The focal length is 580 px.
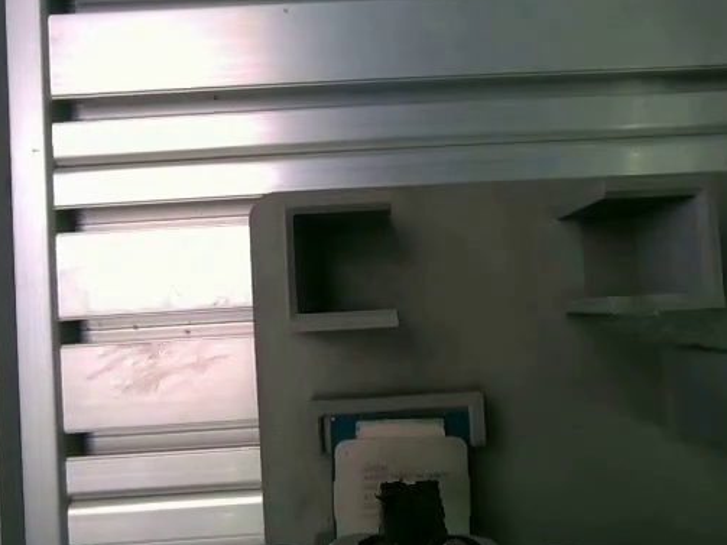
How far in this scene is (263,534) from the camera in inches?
7.88

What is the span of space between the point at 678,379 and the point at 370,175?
0.419ft

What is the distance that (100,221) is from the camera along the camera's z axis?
0.21 metres

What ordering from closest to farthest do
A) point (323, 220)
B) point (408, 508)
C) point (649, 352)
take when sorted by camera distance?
point (408, 508) < point (323, 220) < point (649, 352)

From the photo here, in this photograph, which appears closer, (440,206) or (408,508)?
(408,508)

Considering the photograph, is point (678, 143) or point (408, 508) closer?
point (408, 508)

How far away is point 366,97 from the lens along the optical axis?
0.21 meters

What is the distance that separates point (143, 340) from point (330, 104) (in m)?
0.11

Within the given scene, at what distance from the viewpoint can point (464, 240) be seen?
200 mm

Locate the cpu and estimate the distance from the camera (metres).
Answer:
(398, 460), 0.181 metres

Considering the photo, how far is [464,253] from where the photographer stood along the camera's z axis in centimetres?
20.0

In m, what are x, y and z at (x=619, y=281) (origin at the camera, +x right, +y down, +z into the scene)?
(0.090, 0.003, 0.199)

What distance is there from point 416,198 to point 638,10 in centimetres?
11.0

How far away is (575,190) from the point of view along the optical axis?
20.3 cm

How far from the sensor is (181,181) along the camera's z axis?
208mm

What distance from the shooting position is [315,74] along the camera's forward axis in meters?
0.21

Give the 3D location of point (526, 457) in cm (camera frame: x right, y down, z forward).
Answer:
(5.7, 6.4, 19.6)

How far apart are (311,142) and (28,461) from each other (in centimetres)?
15.1
